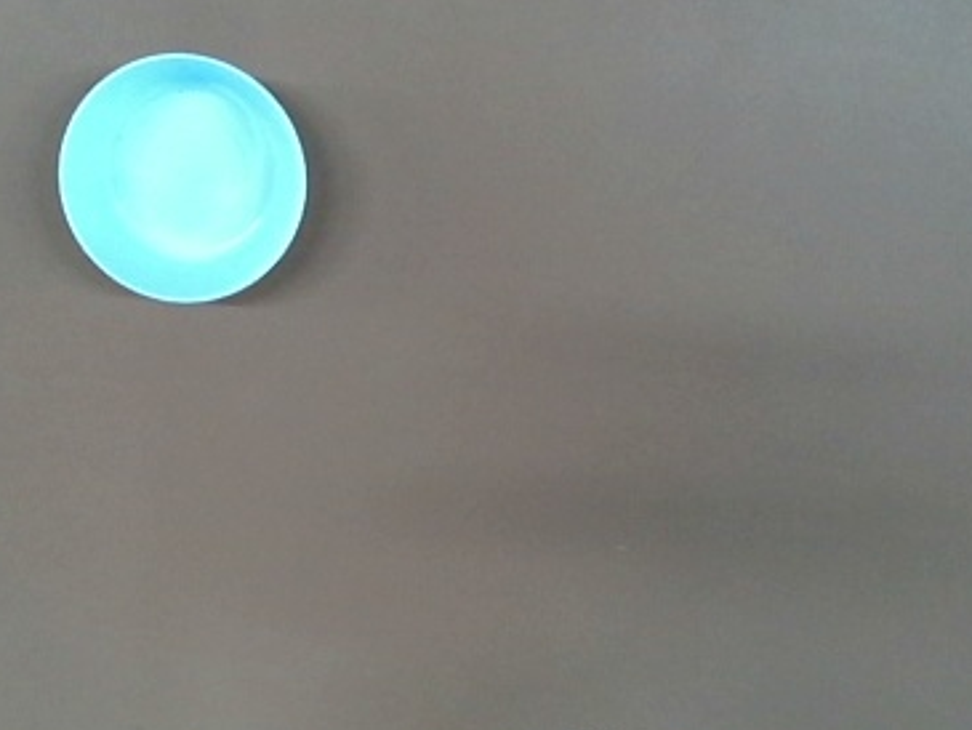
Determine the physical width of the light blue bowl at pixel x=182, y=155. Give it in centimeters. Approximately 12.0 centimeters
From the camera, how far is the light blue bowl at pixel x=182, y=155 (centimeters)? Approximately 53.6 centimeters
